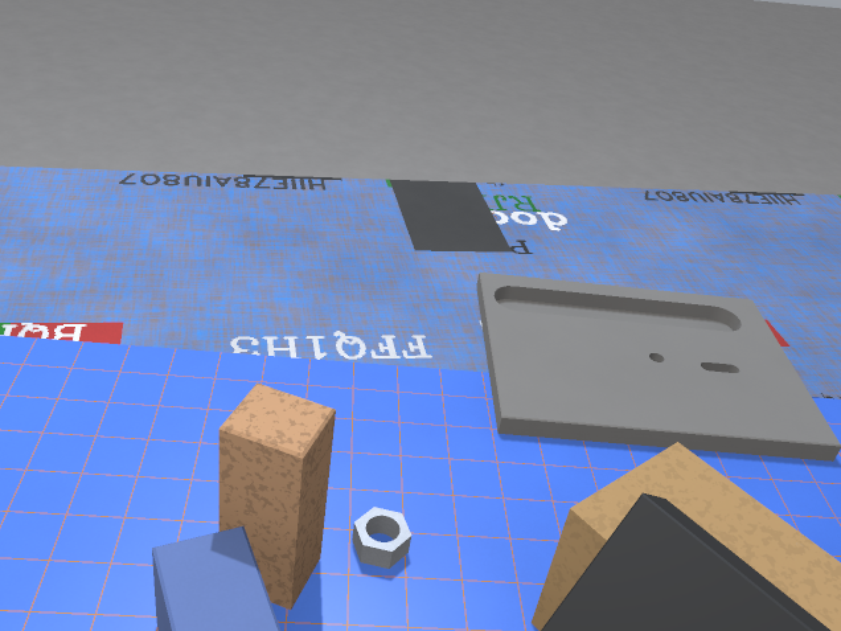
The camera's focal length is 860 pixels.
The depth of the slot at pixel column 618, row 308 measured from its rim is 0.7 cm.
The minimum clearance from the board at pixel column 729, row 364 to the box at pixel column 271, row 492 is 9.0 cm.
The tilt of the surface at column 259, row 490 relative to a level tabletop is 90 deg.
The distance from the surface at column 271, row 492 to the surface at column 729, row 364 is 22.5 cm.
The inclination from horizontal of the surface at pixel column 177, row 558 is 0 deg.
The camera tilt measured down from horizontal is 35 deg.
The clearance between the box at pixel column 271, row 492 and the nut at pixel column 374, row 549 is 1.2 cm.
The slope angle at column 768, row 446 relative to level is 88 deg.
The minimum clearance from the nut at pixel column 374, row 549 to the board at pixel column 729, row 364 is 6.3 cm.
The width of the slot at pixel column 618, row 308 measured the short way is 2.0 cm.
